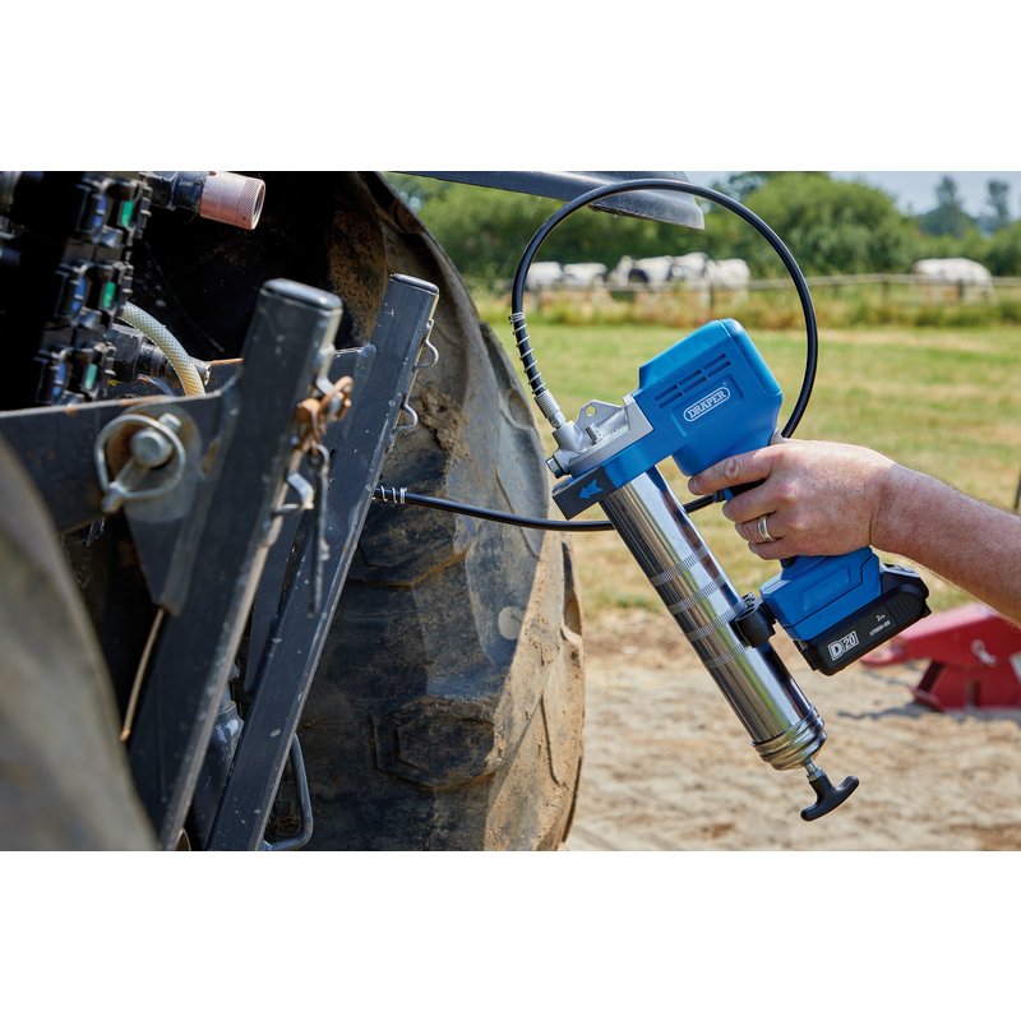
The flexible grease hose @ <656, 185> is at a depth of 178 centimetres.
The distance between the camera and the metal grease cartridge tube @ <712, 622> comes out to 171 centimetres.
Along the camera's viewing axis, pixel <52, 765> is 105 centimetres out.
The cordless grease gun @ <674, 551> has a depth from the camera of 170 centimetres.
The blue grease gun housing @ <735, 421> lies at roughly 170 centimetres from the camera.
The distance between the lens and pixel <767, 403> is 170 centimetres.
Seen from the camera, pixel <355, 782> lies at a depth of 185 centimetres.
